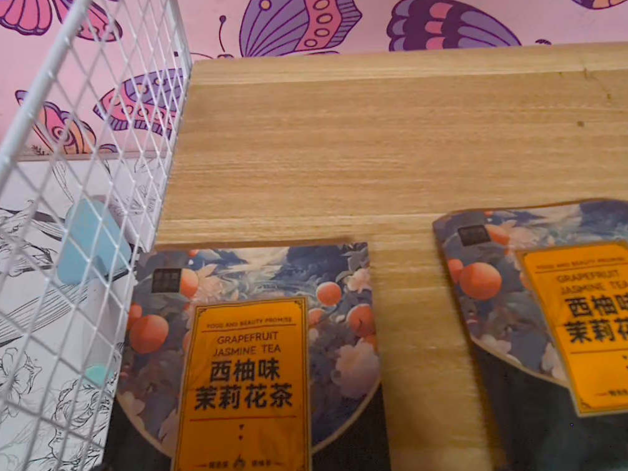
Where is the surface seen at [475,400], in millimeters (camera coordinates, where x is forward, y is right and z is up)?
(126, 48, -47)

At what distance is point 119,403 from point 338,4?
0.412 meters

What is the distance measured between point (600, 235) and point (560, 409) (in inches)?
2.54

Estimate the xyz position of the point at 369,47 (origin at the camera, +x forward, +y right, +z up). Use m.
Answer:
(0.464, 0.059, 0.190)

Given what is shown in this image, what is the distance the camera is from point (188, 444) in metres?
0.118

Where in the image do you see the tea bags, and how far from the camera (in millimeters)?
(619, 338), 129 millimeters

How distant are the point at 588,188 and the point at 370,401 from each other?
0.120 meters

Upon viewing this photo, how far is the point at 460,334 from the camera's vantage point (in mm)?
138

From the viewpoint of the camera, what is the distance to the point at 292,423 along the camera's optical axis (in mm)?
120

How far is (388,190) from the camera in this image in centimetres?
17.0

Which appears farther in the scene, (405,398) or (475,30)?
(475,30)

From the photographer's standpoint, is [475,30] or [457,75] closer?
[457,75]

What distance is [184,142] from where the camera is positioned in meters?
0.190

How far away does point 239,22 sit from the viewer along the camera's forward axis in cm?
44.1

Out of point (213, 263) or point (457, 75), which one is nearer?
point (213, 263)

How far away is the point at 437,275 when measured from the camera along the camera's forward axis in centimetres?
14.9

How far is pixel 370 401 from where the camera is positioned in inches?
4.87

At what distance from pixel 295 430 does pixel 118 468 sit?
0.168ft
